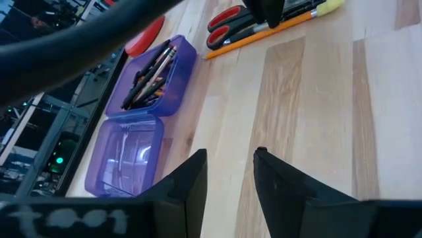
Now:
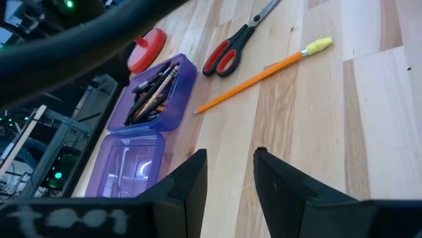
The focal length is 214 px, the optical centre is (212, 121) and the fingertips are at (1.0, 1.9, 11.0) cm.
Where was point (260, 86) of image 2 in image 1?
[264, 67]
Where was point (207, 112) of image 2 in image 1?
[207, 95]
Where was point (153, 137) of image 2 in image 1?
[152, 122]
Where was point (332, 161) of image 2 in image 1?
[339, 147]
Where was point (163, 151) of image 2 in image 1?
[163, 137]
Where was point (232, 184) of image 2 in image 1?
[233, 169]
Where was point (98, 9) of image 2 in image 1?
out of view
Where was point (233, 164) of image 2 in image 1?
[235, 149]
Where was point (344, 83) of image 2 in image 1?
[354, 64]
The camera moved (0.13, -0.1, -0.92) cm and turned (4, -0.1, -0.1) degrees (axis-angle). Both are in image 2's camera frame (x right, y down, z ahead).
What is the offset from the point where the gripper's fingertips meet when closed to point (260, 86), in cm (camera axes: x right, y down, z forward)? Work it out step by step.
Match in image 1: (264, 67)
Lens distortion: small
With the camera's turn undone = (264, 67) rotated by (-4, 0.1, 0.1) degrees = (264, 83)
Shift in x = 264 - 260 = 4 px, too small to triangulate
Estimated depth ≈ 26.4 cm
Right of the camera = (x - centre x) × depth / focal length = (260 - 212) × 26.4 / 214 = 5.9 cm
Down from the camera = (y - centre y) × depth / focal length = (86 - 121) × 26.4 / 214 = -4.3 cm
Offset = (right, down, depth) - fingertips = (5.9, -4.3, 26.4) - (1.0, 1.9, 11.0) = (4.9, -6.2, 15.4) cm
Would the fingertips close on that exact spot? no
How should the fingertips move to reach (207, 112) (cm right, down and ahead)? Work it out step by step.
Match in image 1: (207, 95)
Lens distortion: small
With the camera's turn undone = (207, 95) rotated by (-4, 0.1, 0.1) degrees = (207, 110)
Shift in y = 110 - 112 = -2 px, too small to triangulate
Estimated depth ≈ 31.1 cm
Right of the camera = (x - centre x) × depth / focal length = (207 - 212) × 31.1 / 214 = -0.7 cm
Down from the camera = (y - centre y) × depth / focal length = (112 - 121) × 31.1 / 214 = -1.3 cm
Offset = (right, down, depth) - fingertips = (-0.7, -1.3, 31.1) - (1.0, 1.9, 11.0) = (-1.7, -3.2, 20.1) cm
Would the fingertips close on that exact spot? no
